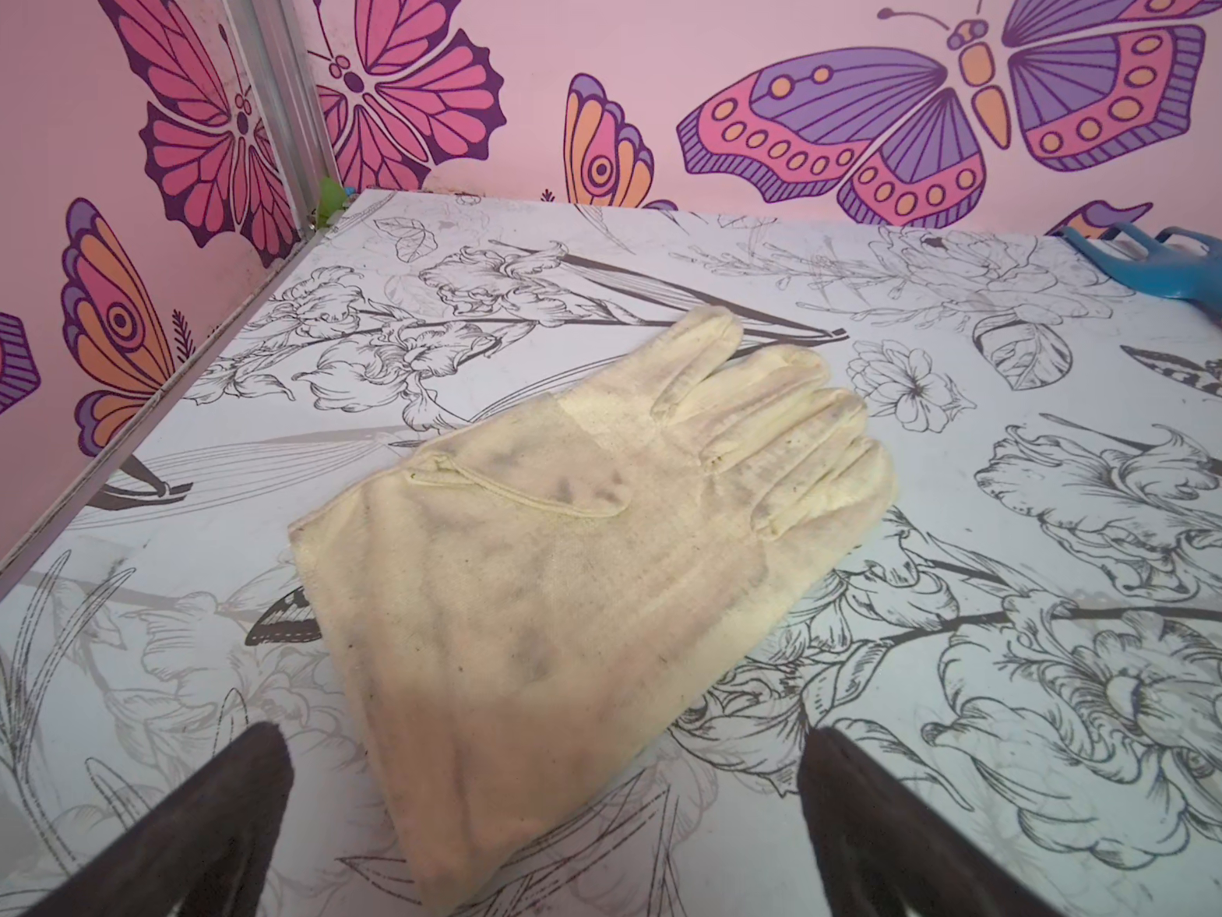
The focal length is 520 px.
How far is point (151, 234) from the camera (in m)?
0.316
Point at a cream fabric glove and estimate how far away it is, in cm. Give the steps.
Pixel: (542, 579)
Endpoints: (360, 722), (863, 426)
Size in the image = sqrt((863 - 360)**2 + (722 - 426)**2) = 584 px
True size ~ 21.8 cm
Depth = focal length * true size / size in the image = 520 * 21.8 / 584 = 19.4 cm
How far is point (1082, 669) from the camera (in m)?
0.171
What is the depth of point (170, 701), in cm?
16.8
